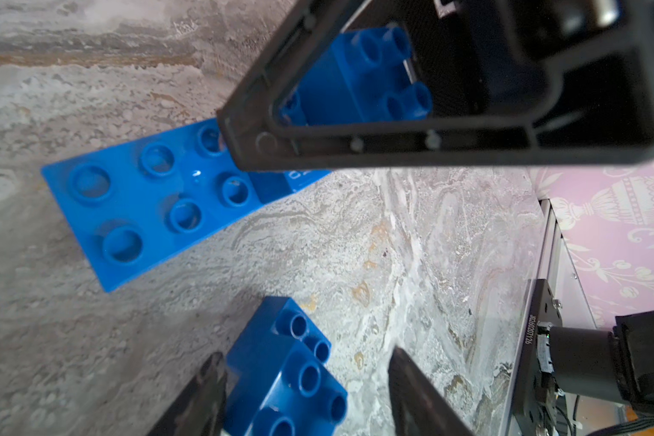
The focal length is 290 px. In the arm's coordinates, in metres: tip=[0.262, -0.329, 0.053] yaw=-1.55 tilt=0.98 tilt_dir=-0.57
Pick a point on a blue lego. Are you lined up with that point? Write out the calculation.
Blue lego: pixel (288, 398)
Spot straight below the gripper: (308, 362)
Offset right in the image ≈ -0.006 m
Offset up in the image ≈ -0.009 m
Image right, in the arm's axes = (cos(yaw), sin(yaw)) = (cos(-1.55), sin(-1.55)) = (0.021, -1.000)
Image up, in the arm's axes = (-sin(yaw), cos(yaw)) = (1.000, 0.021)
Move = offset right * image right + offset up * image up = -0.006 * (0.021, -1.000) + (-0.009) * (1.000, 0.021) = (-0.009, 0.006) m
Target = tip + move = (0.262, -0.329) + (-0.009, 0.006) = (0.253, -0.323) m
Distance to move = sqrt((-0.009)^2 + 0.006^2) = 0.011 m
Lined up (within 0.02 m)? 0.011 < 0.02, so yes
